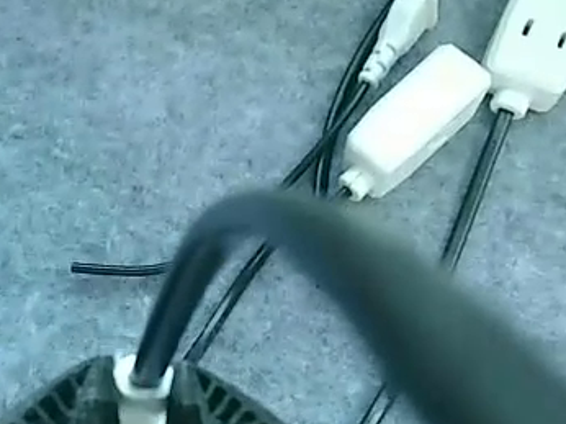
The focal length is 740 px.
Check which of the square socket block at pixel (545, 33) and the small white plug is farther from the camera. square socket block
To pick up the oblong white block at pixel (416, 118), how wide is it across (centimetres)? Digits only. 2.5
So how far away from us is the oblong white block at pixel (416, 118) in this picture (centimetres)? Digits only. 23.4
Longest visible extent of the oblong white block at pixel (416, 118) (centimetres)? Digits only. 5.8
